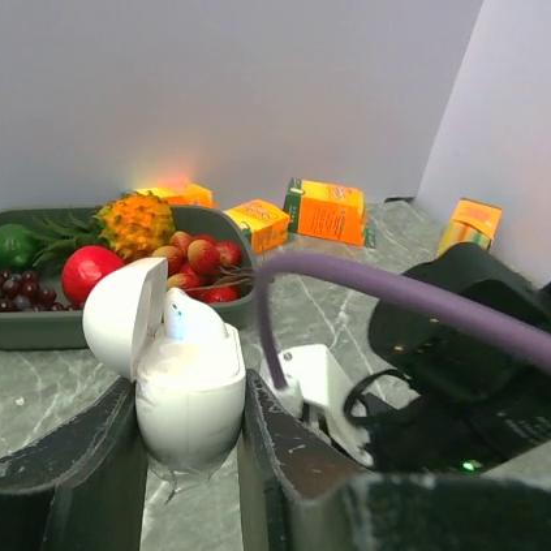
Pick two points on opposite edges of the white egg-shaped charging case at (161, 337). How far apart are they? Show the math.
True size ≈ 4.7 cm
Opposite edges: (123, 269), (228, 454)
Size in the image = √((228 − 123)² + (454 − 269)²) = 213 px
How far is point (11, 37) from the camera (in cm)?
60.0
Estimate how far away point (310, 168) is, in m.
0.91
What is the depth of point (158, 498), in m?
0.44
